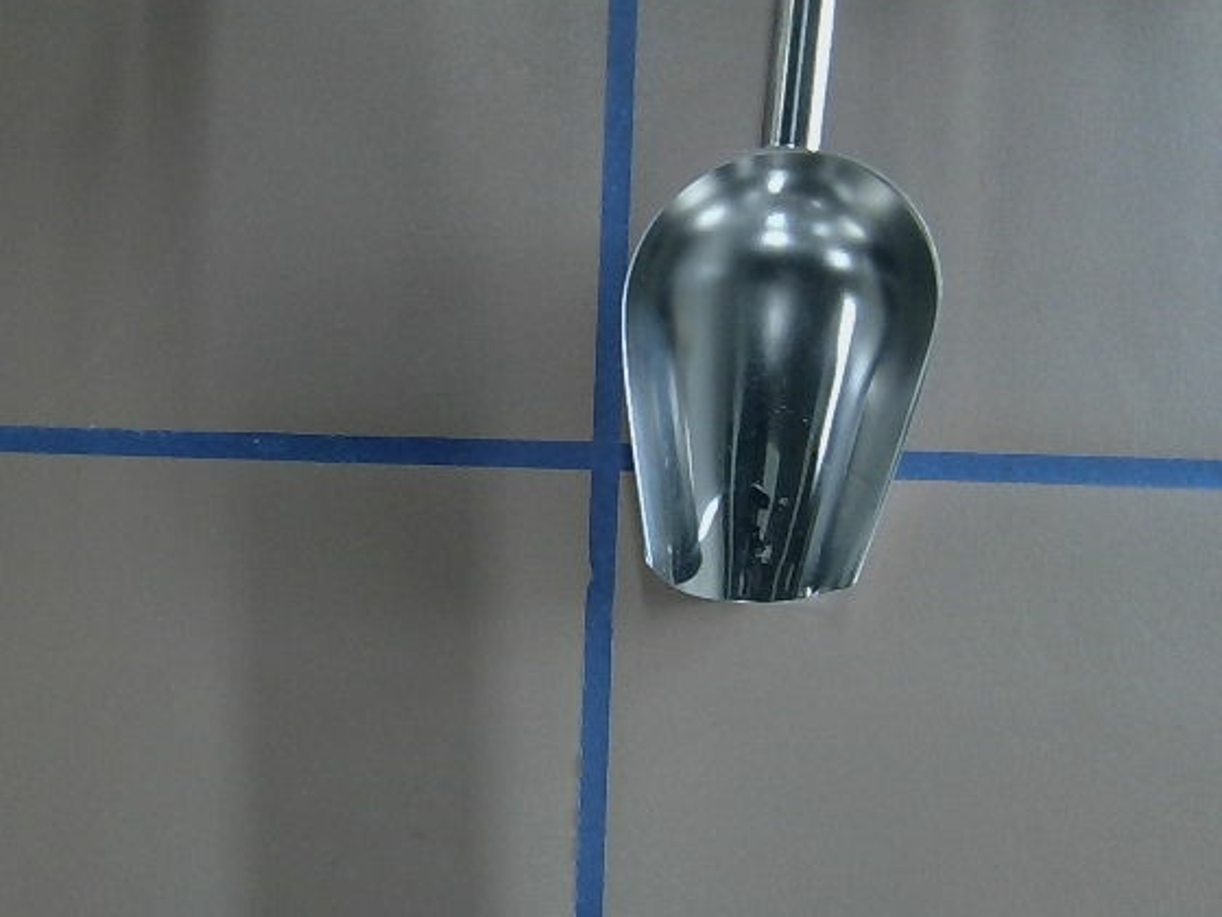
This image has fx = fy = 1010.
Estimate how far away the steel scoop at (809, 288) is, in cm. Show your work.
Real span ≈ 9.5 cm
Endpoints: (625, 288), (939, 288)
Span in pixels = 939 − 625 = 314 px
Distance = focal length × real span / span in pixels = 1010 × 9.5 / 314 = 30.6 cm
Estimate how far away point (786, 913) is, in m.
0.354
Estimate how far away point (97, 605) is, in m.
0.371
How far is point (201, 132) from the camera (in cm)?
36.6
